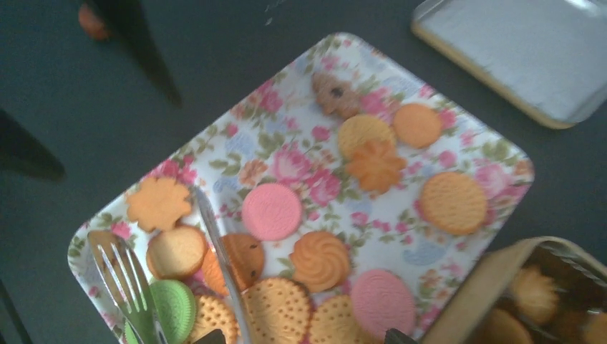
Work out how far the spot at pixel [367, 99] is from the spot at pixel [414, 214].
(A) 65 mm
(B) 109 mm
(B) 109 mm
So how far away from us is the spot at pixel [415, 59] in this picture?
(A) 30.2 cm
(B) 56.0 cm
(A) 30.2 cm
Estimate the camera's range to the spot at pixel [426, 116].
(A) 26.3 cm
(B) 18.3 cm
(A) 26.3 cm
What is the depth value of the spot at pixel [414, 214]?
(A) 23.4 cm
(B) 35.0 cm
(A) 23.4 cm
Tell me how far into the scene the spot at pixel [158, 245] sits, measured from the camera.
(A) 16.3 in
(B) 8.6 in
(B) 8.6 in
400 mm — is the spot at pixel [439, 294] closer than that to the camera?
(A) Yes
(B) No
(A) Yes
